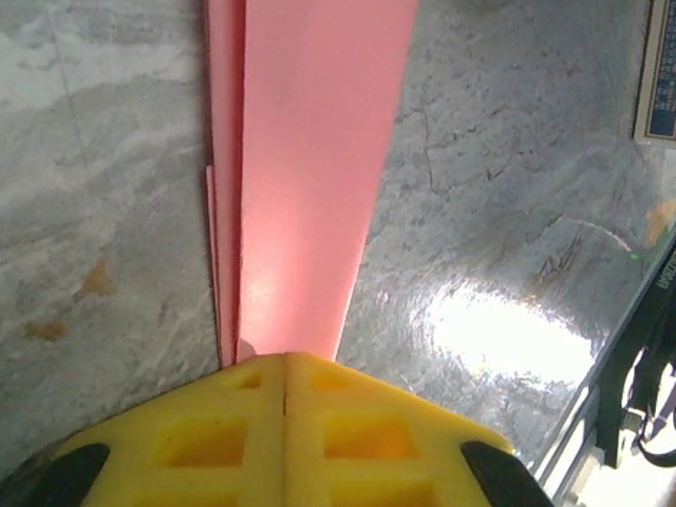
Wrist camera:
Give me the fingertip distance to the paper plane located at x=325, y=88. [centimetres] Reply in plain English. From the end effector fingertips to the paper plane located at x=325, y=88 it is 4.9 centimetres.
